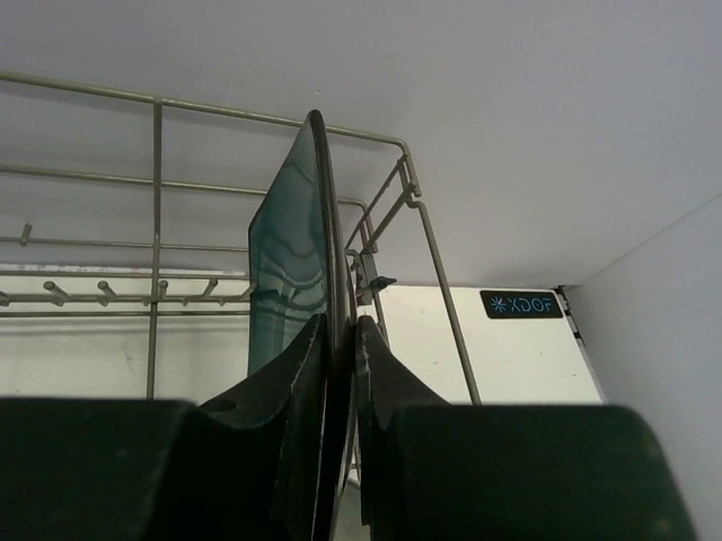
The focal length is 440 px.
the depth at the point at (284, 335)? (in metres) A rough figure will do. 0.20 m.
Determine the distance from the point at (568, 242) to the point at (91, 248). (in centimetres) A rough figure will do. 43 cm.
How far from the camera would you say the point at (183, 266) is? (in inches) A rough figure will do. 14 in.
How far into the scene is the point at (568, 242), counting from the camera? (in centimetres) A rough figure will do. 45 cm.
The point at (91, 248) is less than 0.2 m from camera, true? No.
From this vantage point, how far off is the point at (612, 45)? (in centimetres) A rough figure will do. 25 cm.
